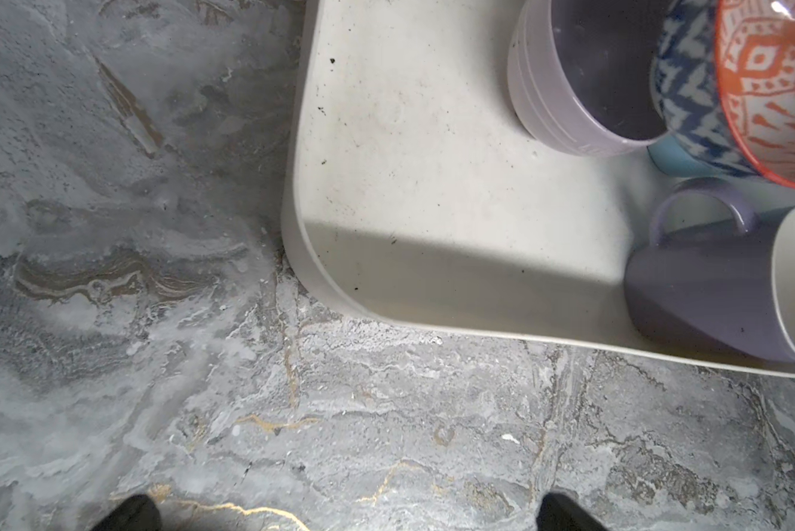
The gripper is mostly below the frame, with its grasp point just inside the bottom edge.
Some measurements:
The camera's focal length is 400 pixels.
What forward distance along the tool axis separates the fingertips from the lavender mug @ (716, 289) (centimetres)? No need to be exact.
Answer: 16 cm
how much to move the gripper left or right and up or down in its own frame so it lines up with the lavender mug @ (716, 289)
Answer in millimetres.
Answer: right 227 mm, down 22 mm
